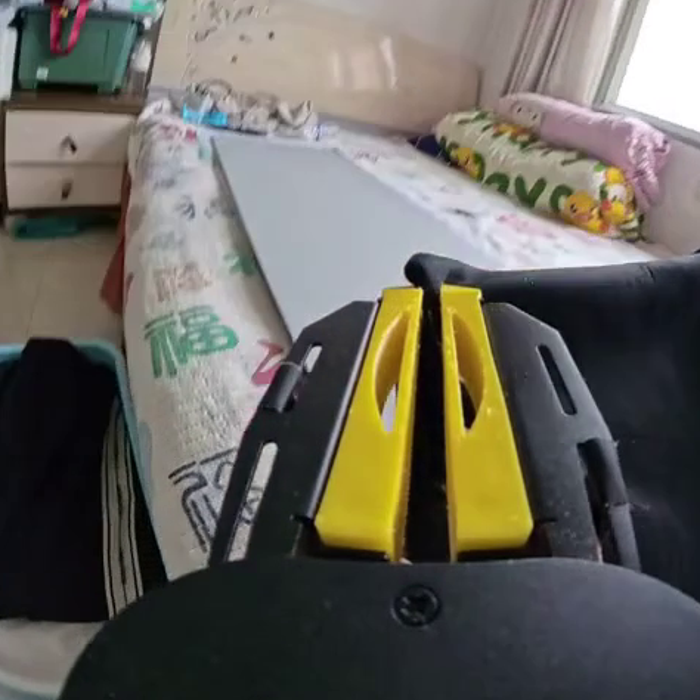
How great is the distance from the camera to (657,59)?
171.7 centimetres

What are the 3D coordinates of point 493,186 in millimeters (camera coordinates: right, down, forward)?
(720, -821, 1891)

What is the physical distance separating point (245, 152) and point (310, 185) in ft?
1.173

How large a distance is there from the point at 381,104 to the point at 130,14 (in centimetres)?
174.0

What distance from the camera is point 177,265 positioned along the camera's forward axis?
0.653m

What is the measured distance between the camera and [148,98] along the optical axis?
5.631 ft

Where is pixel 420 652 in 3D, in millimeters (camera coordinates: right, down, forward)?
(7, 41, 48)

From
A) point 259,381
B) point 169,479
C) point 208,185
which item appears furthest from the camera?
point 208,185

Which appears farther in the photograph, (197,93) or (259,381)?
(197,93)

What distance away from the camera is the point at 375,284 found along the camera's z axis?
690 millimetres

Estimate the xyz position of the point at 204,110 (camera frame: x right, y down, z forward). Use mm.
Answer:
(-704, -1044, 1631)

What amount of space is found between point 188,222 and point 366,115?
2229mm

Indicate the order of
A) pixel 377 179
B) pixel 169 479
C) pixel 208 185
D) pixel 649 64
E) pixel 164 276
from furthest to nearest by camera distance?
1. pixel 649 64
2. pixel 377 179
3. pixel 208 185
4. pixel 164 276
5. pixel 169 479

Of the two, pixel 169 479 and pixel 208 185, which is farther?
pixel 208 185

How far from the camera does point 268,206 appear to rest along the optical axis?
0.896 m

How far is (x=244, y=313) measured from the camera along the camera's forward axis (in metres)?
0.571

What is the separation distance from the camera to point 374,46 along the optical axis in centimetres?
227.4

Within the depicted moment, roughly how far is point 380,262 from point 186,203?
0.477 metres

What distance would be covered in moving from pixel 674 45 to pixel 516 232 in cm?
214.9

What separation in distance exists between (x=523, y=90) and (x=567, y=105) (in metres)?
0.674

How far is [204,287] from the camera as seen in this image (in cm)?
60.5

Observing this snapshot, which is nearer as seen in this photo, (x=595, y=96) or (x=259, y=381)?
(x=259, y=381)

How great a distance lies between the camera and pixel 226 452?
1.238 ft
